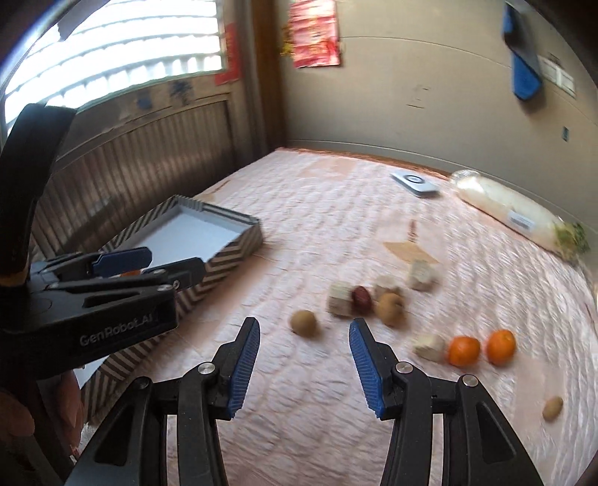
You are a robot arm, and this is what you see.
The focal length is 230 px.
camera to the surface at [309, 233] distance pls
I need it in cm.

The surface at [309, 233] sits about 30.7 cm away.

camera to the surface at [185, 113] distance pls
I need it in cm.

The surface at [185, 113] sits about 44.0 cm away.

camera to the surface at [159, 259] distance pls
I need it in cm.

The surface at [159, 259] sits about 28.9 cm away.

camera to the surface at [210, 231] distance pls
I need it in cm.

The surface at [210, 231] sits about 32.5 cm away.

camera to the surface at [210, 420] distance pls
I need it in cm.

The surface at [210, 420] sits about 5.2 cm away.

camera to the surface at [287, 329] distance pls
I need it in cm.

The surface at [287, 329] sits about 20.3 cm away.

